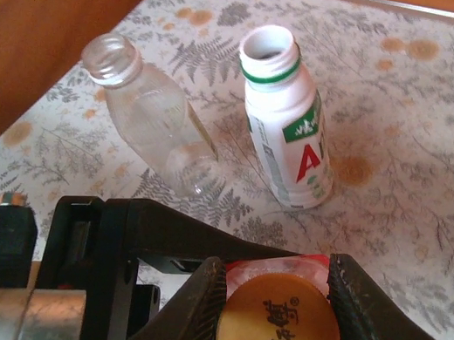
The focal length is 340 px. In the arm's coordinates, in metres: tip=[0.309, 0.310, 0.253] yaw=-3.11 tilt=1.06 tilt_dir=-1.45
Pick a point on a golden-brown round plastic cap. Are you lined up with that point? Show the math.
Golden-brown round plastic cap: at (278, 327)
Spot straight below the gripper: (276, 272)
Offset right in the picture ≈ 0.002 m
Offset up in the picture ≈ -0.014 m
Picture right, in the arm's axes = (cos(yaw), sin(yaw)) = (cos(-3.11), sin(-3.11)) = (-1.000, -0.032)
Picture up, in the arm's axes = (-sin(yaw), cos(yaw)) = (0.032, -1.000)
Move = offset right × picture right + offset up × picture up = 0.002 × (-1.000, -0.032) + (-0.014) × (0.032, -1.000) = (-0.002, 0.014) m
New position = tip + move = (0.309, 0.310) + (-0.002, 0.014) = (0.307, 0.324) m
Length of the move = √((-0.002)² + 0.014²) = 0.014 m
Lined up (within 0.02 m)? 0.014 < 0.02, so yes
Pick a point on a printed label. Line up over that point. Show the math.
Printed label: at (291, 134)
Spot straight below the gripper: (276, 272)
Offset right in the picture ≈ -0.004 m
Offset up in the picture ≈ 0.128 m
Picture right, in the arm's axes = (cos(yaw), sin(yaw)) = (cos(-3.11), sin(-3.11)) = (-1.000, -0.032)
Picture up, in the arm's axes = (-sin(yaw), cos(yaw)) = (0.032, -1.000)
Move = offset right × picture right + offset up × picture up = -0.004 × (-1.000, -0.032) + 0.128 × (0.032, -1.000) = (0.008, -0.128) m
New position = tip + move = (0.309, 0.310) + (0.008, -0.128) = (0.317, 0.182) m
Length of the move = √(0.008² + (-0.128)²) = 0.128 m
Lined up to begin with (within 0.02 m)? 0.128 ≥ 0.02, so no
